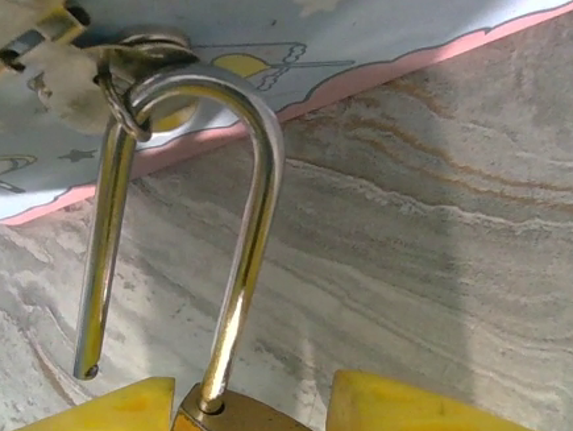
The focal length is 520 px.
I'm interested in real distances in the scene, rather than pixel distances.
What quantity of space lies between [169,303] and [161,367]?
14 millimetres

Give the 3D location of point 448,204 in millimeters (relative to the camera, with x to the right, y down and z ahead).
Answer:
(28, -2, 90)

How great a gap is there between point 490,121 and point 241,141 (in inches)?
1.88

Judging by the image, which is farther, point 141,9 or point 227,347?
point 227,347

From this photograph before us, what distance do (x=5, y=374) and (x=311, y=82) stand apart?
0.11m

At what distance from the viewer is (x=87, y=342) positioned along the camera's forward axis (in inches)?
3.36

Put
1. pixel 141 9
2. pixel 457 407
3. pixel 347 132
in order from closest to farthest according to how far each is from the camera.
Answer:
pixel 141 9 < pixel 457 407 < pixel 347 132

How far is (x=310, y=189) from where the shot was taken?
10.1 cm

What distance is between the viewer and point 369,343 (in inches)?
3.74

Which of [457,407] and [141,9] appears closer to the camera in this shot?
[141,9]

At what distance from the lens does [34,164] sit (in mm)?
88

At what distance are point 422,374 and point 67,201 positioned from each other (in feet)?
0.28

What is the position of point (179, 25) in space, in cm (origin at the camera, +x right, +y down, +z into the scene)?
(-1.3, -2.2, 5.9)

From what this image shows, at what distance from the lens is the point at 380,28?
0.07 metres

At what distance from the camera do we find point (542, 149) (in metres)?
0.09

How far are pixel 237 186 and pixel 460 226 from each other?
4.4cm

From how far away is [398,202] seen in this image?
9.4cm

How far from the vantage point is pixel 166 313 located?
113 mm

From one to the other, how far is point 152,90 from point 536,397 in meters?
0.07

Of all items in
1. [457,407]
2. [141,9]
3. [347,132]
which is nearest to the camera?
[141,9]

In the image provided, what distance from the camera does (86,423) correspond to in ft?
0.23

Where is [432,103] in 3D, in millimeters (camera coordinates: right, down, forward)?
(26, -20, 92)

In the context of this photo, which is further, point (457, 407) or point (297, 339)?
point (297, 339)
